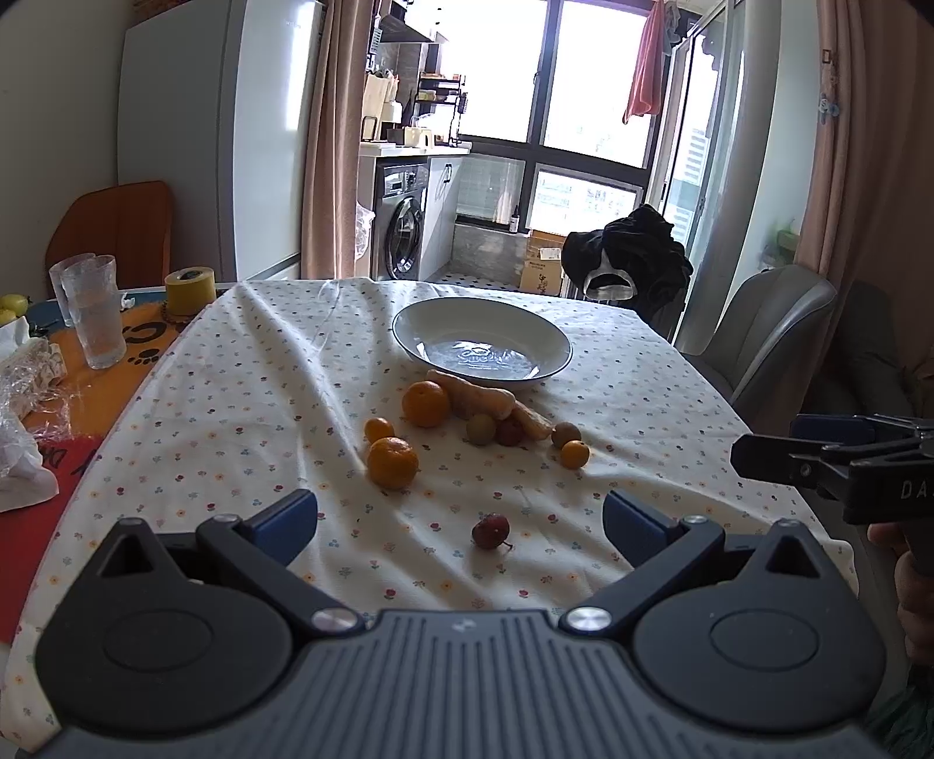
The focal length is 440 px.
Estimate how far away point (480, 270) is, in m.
3.096
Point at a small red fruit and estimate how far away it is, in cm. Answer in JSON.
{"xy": [489, 529], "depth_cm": 28.4}
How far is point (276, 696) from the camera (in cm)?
4.1
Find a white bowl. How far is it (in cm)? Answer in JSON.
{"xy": [482, 345], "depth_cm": 54.2}
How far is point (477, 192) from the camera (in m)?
2.919
